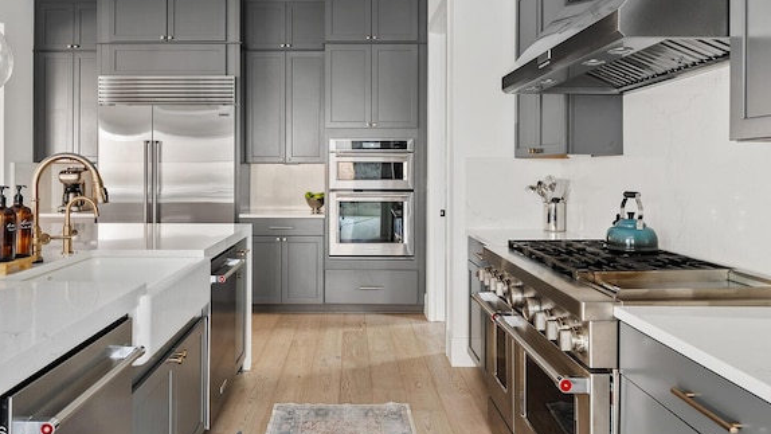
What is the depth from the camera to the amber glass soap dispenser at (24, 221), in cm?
179.7
